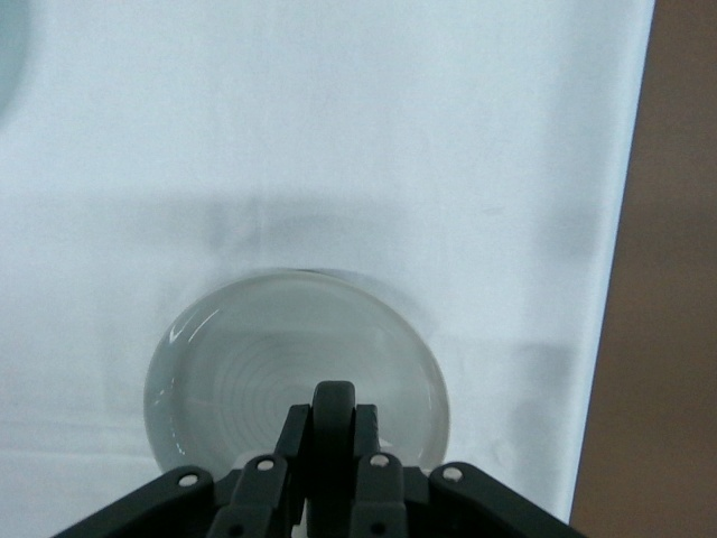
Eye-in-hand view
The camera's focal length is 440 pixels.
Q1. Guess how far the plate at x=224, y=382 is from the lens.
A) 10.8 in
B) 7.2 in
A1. A

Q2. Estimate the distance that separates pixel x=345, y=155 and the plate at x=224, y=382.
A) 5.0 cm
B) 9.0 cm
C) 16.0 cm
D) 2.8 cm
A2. C

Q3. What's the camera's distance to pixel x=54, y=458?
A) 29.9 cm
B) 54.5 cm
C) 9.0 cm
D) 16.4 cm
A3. A

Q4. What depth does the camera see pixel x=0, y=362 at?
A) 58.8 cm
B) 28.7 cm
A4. B

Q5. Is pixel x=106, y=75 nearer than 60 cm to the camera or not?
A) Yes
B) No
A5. A

